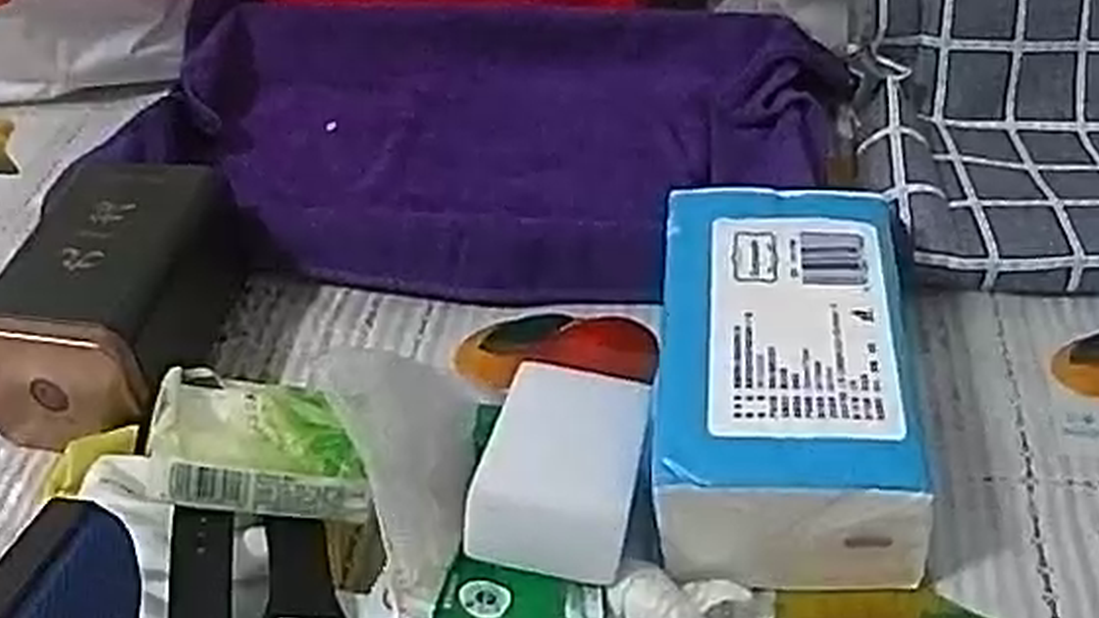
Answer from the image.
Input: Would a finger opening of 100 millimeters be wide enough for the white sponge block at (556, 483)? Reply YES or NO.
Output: YES
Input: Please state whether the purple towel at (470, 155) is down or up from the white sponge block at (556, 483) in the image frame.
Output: up
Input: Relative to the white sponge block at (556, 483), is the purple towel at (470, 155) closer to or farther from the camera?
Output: farther
